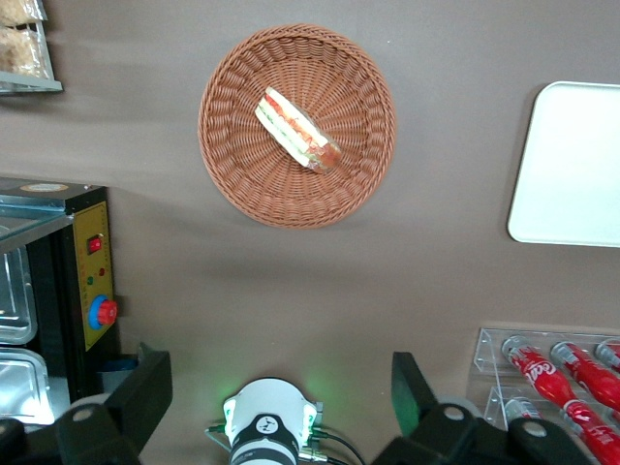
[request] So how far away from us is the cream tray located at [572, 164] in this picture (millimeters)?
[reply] 628
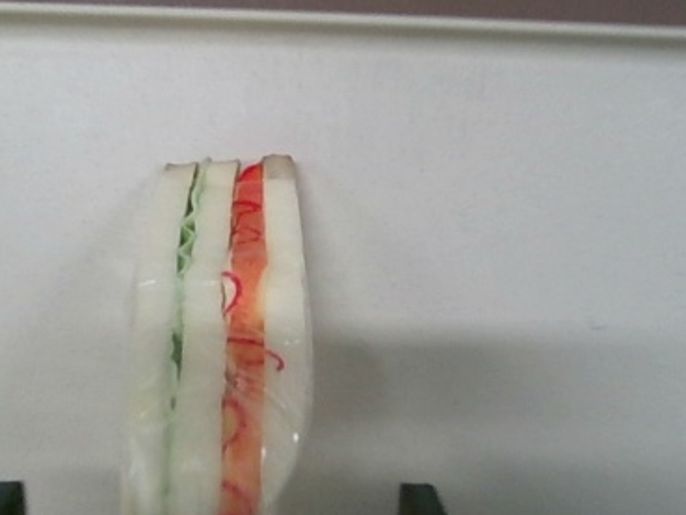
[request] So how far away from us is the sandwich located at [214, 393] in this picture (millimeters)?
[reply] 176
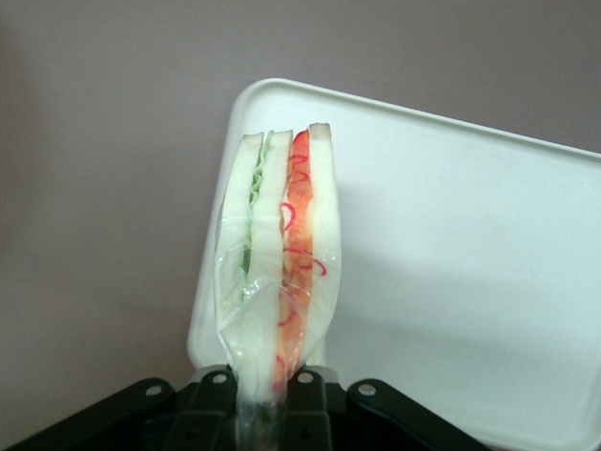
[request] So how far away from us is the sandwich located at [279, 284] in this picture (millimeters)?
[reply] 142
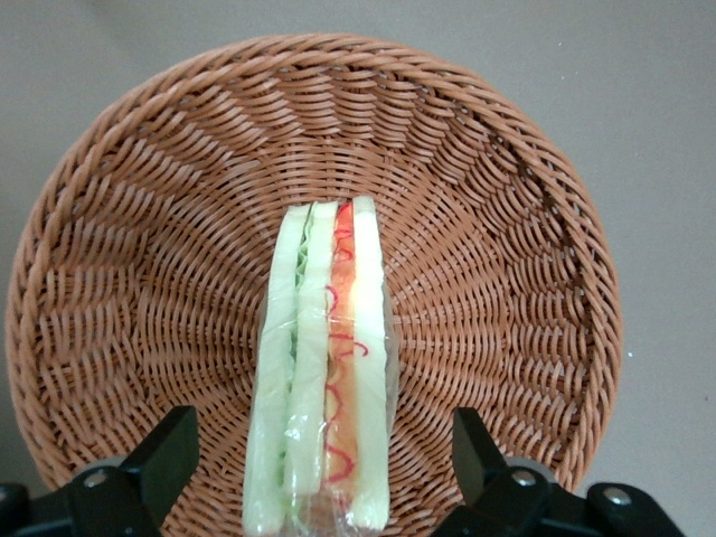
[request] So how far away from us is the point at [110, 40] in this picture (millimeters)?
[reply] 238
